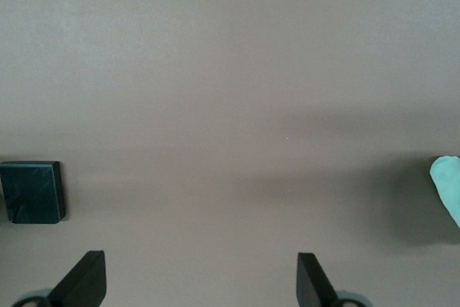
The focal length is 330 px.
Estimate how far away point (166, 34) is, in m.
0.39
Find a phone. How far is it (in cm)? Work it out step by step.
Position in the image: (31, 191)
Edges: (3, 192), (63, 192)
Size in pixels = 63 − 3 = 60 px
Real size ≈ 7.7 cm
Depth = focal length × real size ÷ size in pixels = 330 × 7.7 ÷ 60 = 42.4 cm
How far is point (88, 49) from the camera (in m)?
0.40
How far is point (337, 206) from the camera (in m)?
0.43
